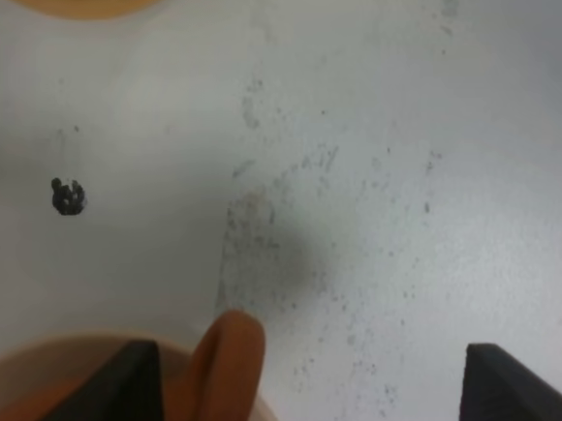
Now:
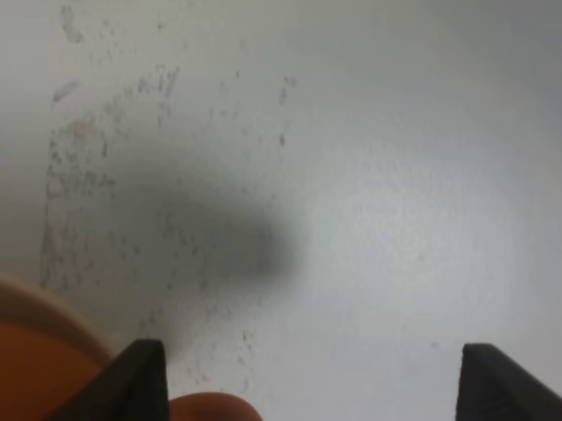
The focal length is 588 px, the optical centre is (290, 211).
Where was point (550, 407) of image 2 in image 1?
on the gripper
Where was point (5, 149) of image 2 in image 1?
[175, 229]
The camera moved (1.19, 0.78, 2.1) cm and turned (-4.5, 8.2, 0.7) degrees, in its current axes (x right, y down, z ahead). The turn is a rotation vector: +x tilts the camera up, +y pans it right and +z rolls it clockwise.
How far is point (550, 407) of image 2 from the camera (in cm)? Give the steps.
Same point in image 1: it moves with the camera, so can't triangulate
Depth by eye ≈ 9.0 cm
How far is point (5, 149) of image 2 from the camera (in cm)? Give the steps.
Same point in image 1: (175, 229)
Lens distortion: small
With the camera's turn undone = (175, 229) rotated by (4.5, -8.2, -0.7) degrees = (84, 185)
Shift in x = 84 - 5 = 79 px
Pixels from centre = 84 - 290 = -206 px
Depth = (focal length · move right - pixels from centre · move ahead) / shift = (588 · 1.19 - (-206) · 2.1) / 79 = (699.72 - (-432.6)) / 79 = 1132.32 / 79 = 14.3 cm
